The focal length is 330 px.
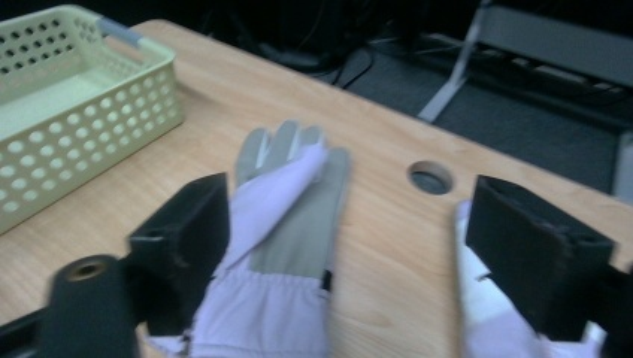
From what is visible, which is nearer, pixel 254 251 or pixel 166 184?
pixel 254 251

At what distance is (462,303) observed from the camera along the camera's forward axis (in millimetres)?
236

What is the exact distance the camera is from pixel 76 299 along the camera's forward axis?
0.176 ft

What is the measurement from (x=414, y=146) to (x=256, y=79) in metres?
0.235

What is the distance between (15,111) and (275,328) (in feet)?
1.316

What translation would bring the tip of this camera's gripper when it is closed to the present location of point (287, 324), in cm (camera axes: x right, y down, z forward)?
(-2.7, 8.7, 10.1)

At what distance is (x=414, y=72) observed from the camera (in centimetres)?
166.0

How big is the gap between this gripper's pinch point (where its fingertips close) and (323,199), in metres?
0.180

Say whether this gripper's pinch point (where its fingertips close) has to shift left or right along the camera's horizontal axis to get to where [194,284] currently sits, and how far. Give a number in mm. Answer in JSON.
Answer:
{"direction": "left", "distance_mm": 36}

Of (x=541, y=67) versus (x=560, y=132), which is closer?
(x=560, y=132)

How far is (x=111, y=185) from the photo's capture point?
0.313m

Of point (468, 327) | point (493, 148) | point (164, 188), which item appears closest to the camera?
point (468, 327)

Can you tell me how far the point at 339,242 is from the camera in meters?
0.286

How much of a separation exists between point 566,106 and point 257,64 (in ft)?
5.399

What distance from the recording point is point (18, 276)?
0.249m

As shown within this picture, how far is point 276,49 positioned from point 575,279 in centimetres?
169.7

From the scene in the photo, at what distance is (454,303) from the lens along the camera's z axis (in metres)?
0.253

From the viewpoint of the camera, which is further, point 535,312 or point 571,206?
point 571,206

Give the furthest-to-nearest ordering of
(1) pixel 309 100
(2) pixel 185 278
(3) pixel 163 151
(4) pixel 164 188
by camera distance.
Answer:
(1) pixel 309 100 → (3) pixel 163 151 → (4) pixel 164 188 → (2) pixel 185 278

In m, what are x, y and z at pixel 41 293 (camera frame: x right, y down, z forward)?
(-0.206, 0.085, 0.242)

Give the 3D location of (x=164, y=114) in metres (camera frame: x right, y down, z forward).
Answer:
(-0.164, -0.072, 0.352)

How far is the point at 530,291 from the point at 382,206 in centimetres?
24.5

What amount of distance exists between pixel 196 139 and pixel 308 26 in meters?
1.327

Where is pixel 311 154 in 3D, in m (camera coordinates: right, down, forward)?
(-0.003, -0.023, 0.287)

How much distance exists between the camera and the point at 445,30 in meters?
1.776

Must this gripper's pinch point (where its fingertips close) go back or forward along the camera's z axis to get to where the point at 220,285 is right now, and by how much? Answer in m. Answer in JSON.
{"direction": "forward", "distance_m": 0.116}

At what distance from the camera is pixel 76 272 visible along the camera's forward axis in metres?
0.061
